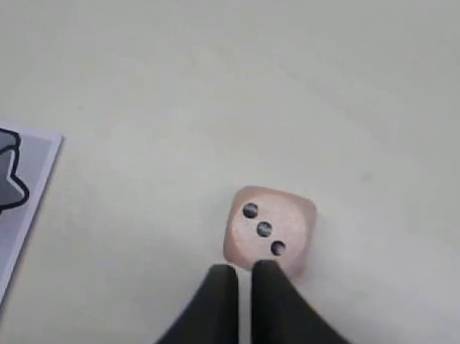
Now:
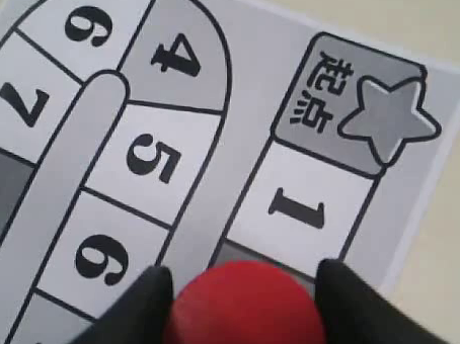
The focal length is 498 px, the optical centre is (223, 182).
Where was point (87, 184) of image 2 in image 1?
out of view
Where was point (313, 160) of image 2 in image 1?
out of view
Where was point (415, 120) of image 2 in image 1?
[9, 187]
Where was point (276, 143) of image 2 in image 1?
out of view
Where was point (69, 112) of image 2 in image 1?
out of view
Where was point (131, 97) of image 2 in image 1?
out of view
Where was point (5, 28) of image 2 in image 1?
out of view
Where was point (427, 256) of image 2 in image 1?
[20, 314]
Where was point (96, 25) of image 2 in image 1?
out of view
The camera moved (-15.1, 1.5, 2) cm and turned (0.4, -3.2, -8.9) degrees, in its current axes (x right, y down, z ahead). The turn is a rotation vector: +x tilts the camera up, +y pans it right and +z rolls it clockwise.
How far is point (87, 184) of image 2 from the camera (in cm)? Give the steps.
In image 1: out of view, so can't triangulate
Depth by eye ≈ 21.1 cm
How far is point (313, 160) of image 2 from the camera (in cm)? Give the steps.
In image 1: out of view, so can't triangulate
Depth by eye ≈ 19.7 cm
